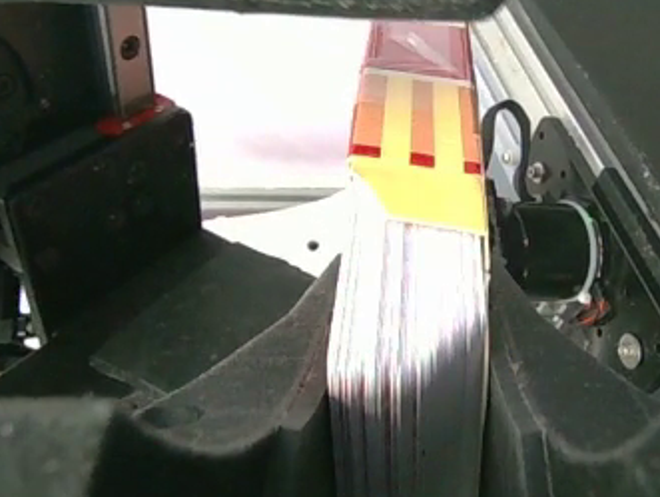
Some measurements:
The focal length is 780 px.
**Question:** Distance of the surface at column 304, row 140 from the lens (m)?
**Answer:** 0.799 m.

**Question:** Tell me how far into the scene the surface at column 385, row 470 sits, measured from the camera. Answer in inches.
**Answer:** 3.7 in.

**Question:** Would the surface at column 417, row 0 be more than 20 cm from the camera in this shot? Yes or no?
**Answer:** No.

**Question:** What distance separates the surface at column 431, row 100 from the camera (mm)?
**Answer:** 129 mm.

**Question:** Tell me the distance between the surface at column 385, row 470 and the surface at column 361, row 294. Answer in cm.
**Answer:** 2.0 cm.

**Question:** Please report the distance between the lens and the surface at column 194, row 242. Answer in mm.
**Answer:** 206 mm.

